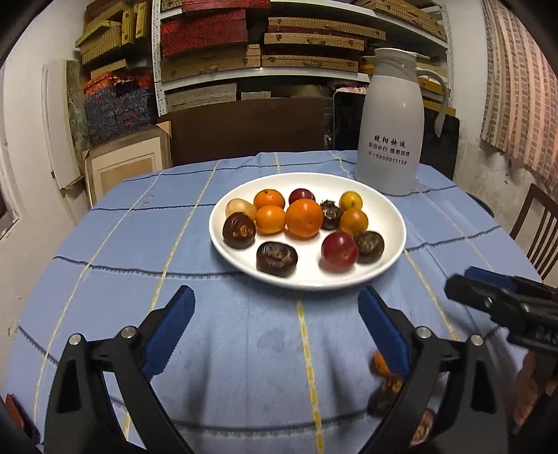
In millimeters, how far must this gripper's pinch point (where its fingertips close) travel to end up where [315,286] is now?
57

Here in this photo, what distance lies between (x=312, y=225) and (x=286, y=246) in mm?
46

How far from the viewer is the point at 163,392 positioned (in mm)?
124

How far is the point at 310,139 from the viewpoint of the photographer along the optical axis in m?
1.084

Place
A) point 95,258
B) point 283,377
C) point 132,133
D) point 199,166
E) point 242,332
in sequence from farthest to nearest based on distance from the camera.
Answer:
point 132,133 → point 199,166 → point 95,258 → point 242,332 → point 283,377

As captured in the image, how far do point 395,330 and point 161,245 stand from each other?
0.300 meters

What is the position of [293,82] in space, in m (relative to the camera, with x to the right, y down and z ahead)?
(0.097, -0.818, 0.985)

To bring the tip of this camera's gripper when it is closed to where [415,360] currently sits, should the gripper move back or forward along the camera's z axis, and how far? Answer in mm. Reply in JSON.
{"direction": "back", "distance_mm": 77}

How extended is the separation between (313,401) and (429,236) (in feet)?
0.941

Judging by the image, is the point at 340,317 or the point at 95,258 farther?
the point at 95,258

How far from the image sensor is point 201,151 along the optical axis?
1037 millimetres

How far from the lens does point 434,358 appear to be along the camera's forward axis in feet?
0.163

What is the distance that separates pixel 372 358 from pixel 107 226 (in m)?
0.463

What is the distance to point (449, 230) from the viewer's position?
0.282 metres

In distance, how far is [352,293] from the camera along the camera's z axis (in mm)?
208

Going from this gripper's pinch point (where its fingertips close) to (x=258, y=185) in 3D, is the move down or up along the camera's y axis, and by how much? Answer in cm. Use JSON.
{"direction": "up", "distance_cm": 11.0}

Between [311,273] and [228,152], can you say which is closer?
[311,273]

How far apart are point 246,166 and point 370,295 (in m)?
0.462

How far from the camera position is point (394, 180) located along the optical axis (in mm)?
364

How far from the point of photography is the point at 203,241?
0.286 metres

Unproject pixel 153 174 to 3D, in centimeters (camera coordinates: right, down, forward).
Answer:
(-34.7, -15.8, 52.3)

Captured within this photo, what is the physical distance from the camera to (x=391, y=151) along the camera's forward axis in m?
0.337

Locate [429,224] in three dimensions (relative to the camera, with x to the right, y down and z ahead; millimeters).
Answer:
(263, -10, 299)

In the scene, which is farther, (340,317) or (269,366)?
(340,317)

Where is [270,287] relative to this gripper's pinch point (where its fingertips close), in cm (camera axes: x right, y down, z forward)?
(-0.5, 2.5, 8.9)

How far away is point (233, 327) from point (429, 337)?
16.4cm

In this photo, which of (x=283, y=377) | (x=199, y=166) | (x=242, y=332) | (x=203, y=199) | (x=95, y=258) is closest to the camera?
(x=283, y=377)
